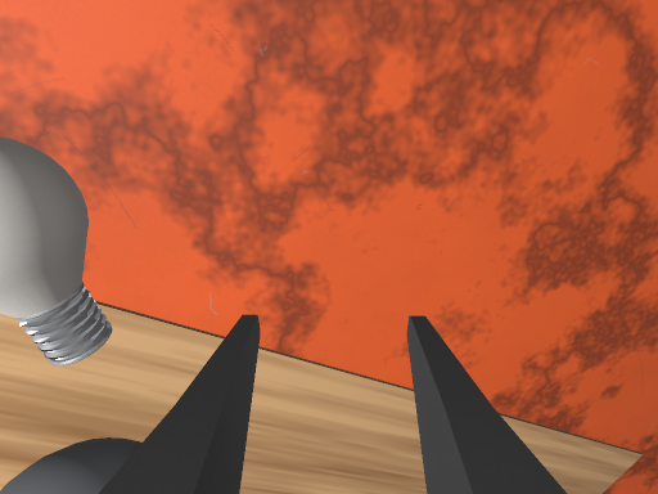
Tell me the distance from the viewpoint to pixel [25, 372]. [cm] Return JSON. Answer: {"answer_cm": 13.2}
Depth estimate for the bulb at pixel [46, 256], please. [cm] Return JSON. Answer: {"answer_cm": 8.7}
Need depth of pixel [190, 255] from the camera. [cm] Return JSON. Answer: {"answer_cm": 12.7}
